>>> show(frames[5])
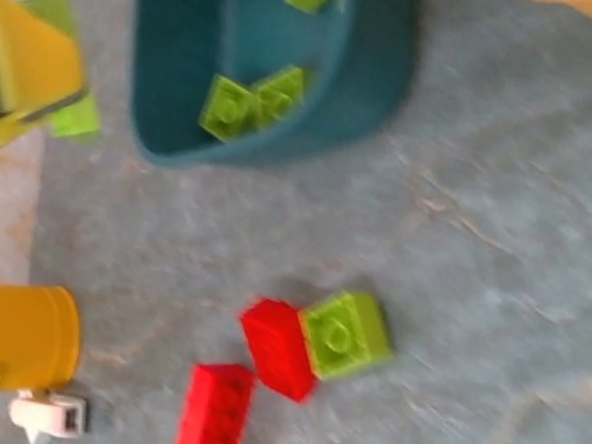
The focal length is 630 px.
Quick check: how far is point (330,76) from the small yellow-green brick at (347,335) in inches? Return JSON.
{"value_in": 4.5}
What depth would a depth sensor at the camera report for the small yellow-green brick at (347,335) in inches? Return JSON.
{"value_in": 11.3}
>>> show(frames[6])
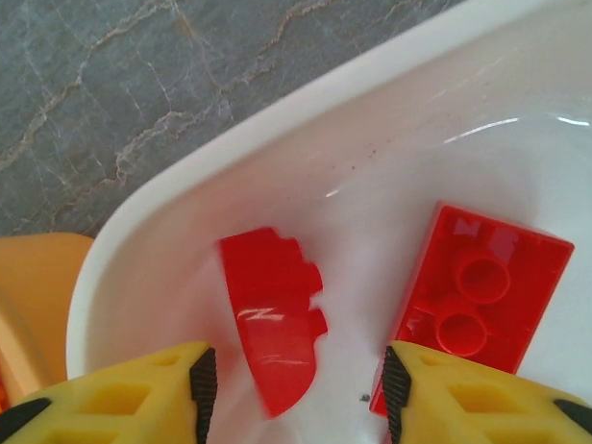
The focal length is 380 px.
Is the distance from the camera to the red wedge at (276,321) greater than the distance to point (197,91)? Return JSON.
{"value": false}
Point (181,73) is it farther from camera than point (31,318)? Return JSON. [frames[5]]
{"value": false}
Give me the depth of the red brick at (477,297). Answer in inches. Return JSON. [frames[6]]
{"value_in": 3.9}
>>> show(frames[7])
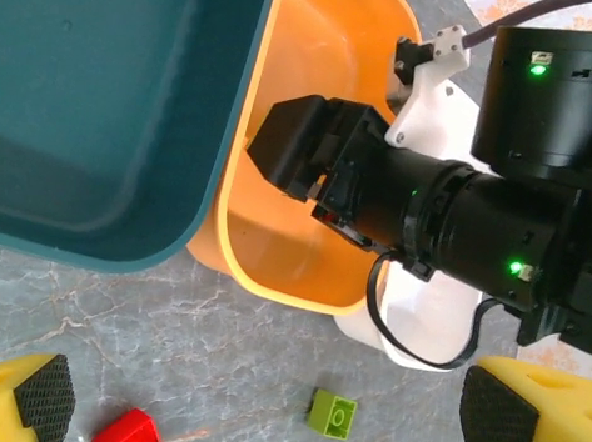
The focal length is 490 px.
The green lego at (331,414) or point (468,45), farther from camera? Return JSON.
{"value": "green lego at (331,414)"}
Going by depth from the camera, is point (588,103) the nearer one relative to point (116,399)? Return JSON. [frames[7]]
{"value": true}
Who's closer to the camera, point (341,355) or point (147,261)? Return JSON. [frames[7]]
{"value": "point (147,261)"}
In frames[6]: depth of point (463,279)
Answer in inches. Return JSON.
{"value_in": 4.0}
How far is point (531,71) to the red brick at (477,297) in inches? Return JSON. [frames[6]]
{"value_in": 2.6}
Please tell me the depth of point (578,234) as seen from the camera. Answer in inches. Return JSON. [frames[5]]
{"value_in": 9.6}
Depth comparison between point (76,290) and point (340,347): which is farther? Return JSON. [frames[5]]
{"value": "point (76,290)"}
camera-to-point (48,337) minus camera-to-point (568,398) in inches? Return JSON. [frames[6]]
{"value_in": 1.3}
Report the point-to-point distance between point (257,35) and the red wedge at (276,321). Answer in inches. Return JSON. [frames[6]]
{"value_in": 3.7}
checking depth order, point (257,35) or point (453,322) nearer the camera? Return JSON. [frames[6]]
{"value": "point (453,322)"}
